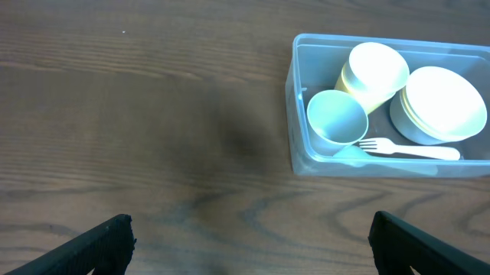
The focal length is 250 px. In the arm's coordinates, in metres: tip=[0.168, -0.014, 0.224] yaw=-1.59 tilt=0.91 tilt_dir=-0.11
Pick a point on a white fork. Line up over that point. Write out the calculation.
White fork: pixel (380, 145)
Spot straight below the gripper: (224, 247)
Offset right in the image ~ 0.226 m
Offset up in the image ~ 0.141 m
Image right, in the arm's axes = (cos(yaw), sin(yaw)) = (cos(-1.59), sin(-1.59)) = (-0.019, -1.000)
Image up, in the arm's axes = (-sin(yaw), cos(yaw)) = (1.000, -0.019)
Move = offset right * image right + offset up * image up = 0.226 * (-0.019, -1.000) + 0.141 * (1.000, -0.019) = (0.137, -0.229) m
New position = tip + move = (0.168, -0.014) + (0.137, -0.229) = (0.305, -0.243) m
Distance to move = sqrt(0.137**2 + (-0.229)**2) = 0.267 m
Lined up already (within 0.02 m)? 0.267 >= 0.02, so no
